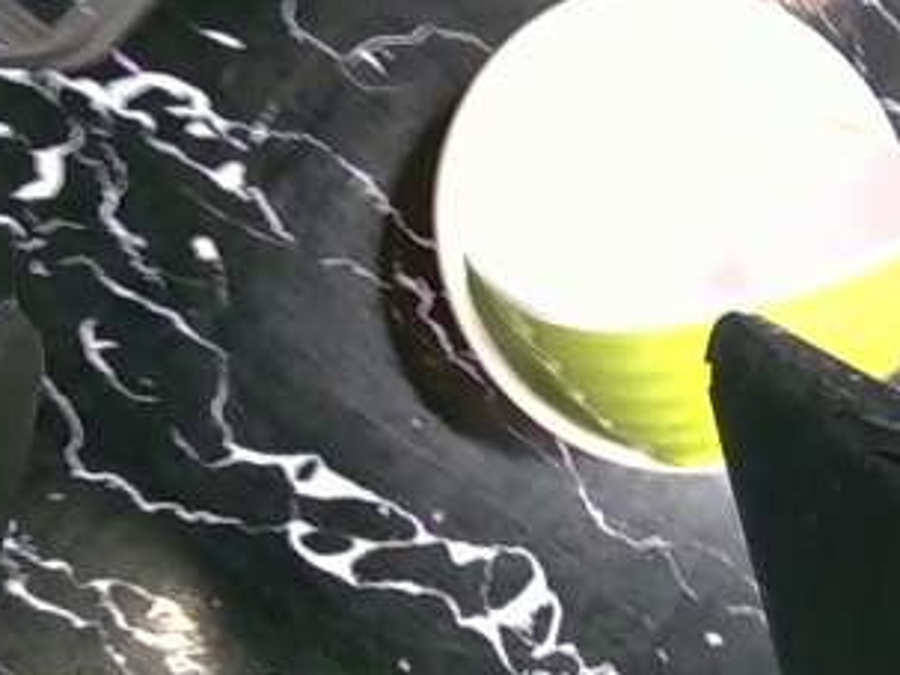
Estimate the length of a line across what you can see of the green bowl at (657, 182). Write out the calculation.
Real size ≈ 11.7 cm
Edges: (508, 394), (847, 65)
Apparent size = √((847 - 508)² + (394 - 65)²) = 472 px
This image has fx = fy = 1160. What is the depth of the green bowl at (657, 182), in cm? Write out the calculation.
Distance = focal length × real size / apparent size = 1160 × 11.7 / 472 = 28.8 cm
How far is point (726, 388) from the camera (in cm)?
14.8
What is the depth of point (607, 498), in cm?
31.9
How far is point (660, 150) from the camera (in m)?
0.28
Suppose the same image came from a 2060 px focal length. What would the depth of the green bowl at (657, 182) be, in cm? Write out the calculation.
Distance = focal length × real size / apparent size = 2060 × 11.7 / 472 = 51.1 cm
